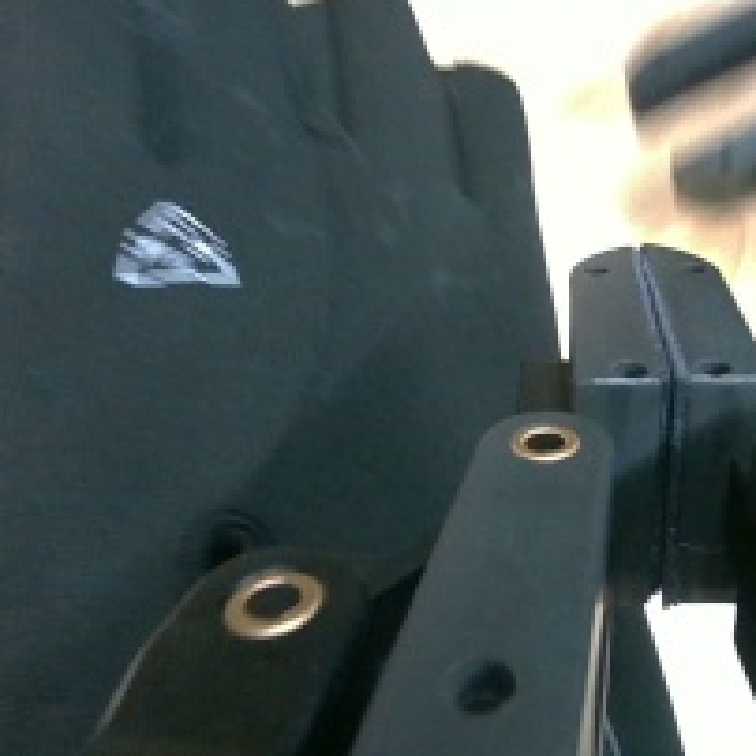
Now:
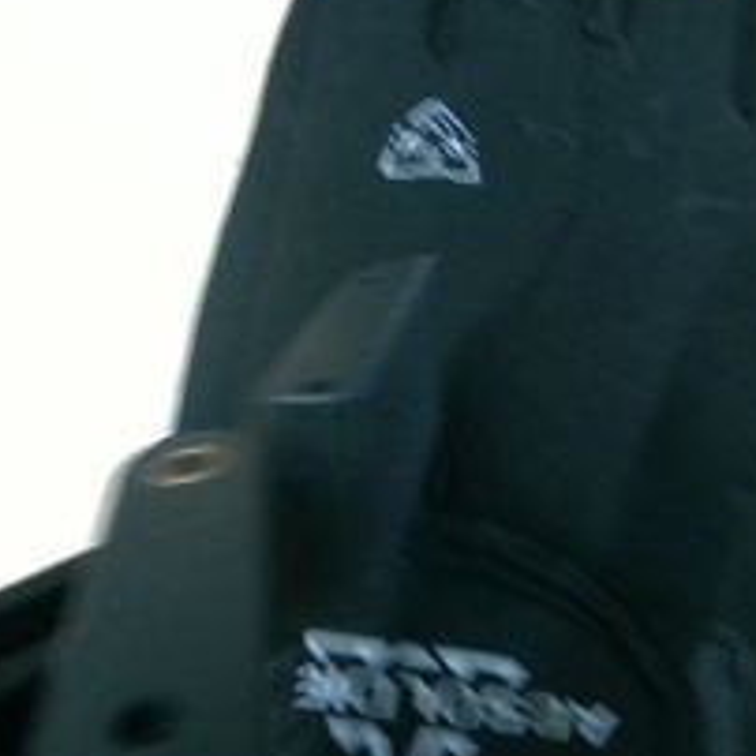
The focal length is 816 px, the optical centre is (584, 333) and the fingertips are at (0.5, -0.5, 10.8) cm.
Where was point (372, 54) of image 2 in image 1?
[83, 159]
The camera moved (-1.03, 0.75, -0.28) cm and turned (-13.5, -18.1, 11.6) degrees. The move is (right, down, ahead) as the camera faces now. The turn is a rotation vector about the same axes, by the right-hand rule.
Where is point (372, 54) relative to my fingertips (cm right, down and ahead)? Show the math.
Match in image 1: (83, 159)
Lens distortion: too large to triangulate
Estimated depth ≈ 16.5 cm
Right of the camera = (x - centre x) × depth / focal length = (372 - 584) × 16.5 / 816 = -4.3 cm
Down from the camera = (y - centre y) × depth / focal length = (54 - 333) × 16.5 / 816 = -5.6 cm
Offset = (right, down, depth) - fingertips = (-4.3, -5.6, 16.5) - (0.5, -0.5, 10.8) = (-4.8, -5.1, 5.7) cm
Between the fingers? no
